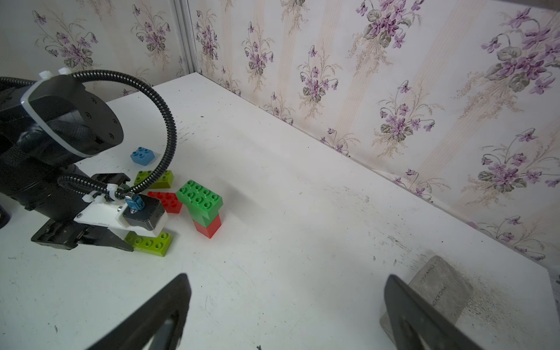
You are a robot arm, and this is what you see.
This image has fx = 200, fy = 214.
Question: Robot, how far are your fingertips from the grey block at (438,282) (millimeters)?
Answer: 360 mm

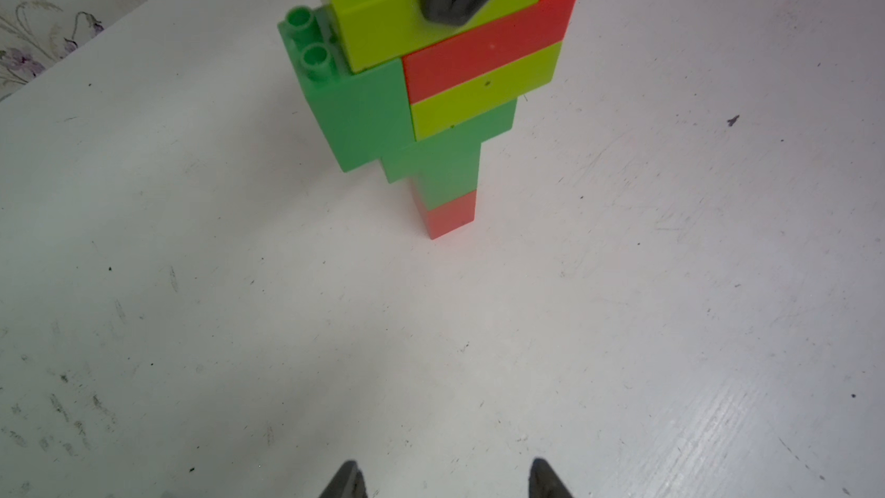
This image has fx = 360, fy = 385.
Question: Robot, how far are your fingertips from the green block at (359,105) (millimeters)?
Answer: 100 mm

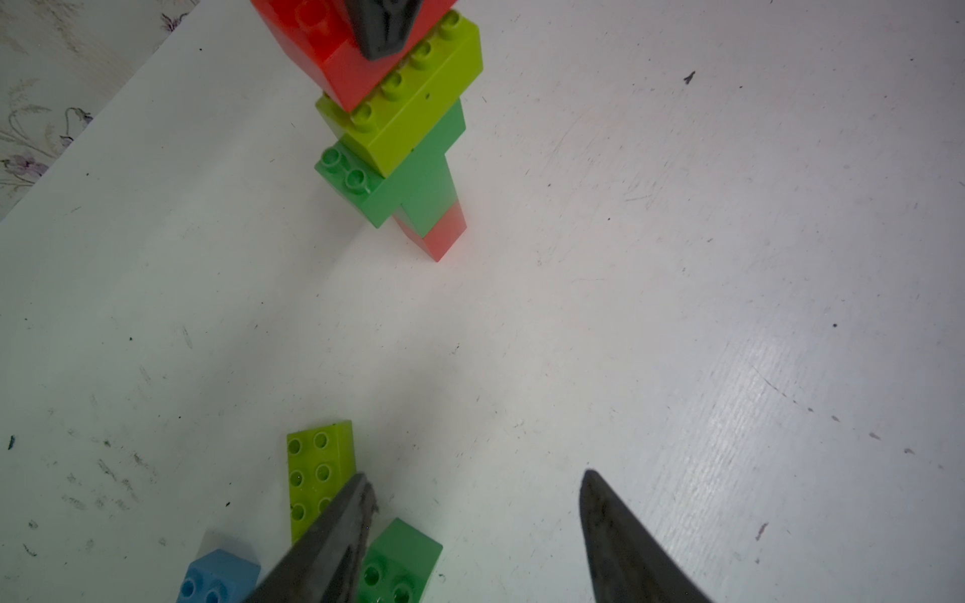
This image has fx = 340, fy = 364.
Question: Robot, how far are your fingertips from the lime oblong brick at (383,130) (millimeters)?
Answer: 117 mm

